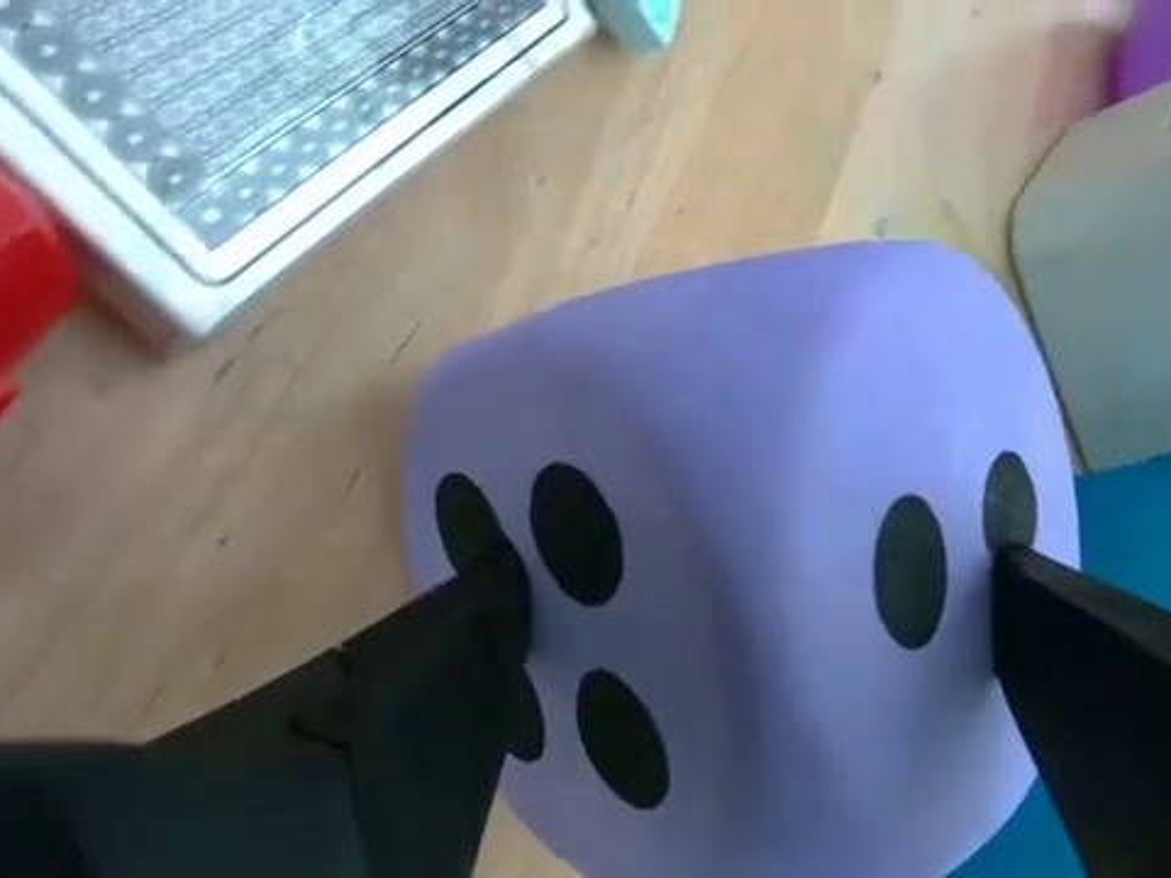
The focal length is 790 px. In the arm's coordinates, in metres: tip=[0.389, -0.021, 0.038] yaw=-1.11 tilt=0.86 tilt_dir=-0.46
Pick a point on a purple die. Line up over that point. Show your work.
Purple die: at (745, 537)
Going straight down, the gripper lands at: (755, 575)
Offset right in the picture ≈ -0.025 m
Offset up in the picture ≈ 0.006 m
Picture right, in the arm's axes = (cos(yaw), sin(yaw)) = (cos(-1.11), sin(-1.11)) = (0.445, -0.896)
Picture up, in the arm's axes = (-sin(yaw), cos(yaw)) = (0.896, 0.445)
Move = offset right × picture right + offset up × picture up = -0.025 × (0.445, -0.896) + 0.006 × (0.896, 0.445) = (-0.006, 0.025) m
Target = tip + move = (0.389, -0.021) + (-0.006, 0.025) = (0.383, 0.004) m
Distance to move = √((-0.006)² + 0.025²) = 0.026 m
Already lined up (within 0.02 m)? 0.026 ≥ 0.02, so no
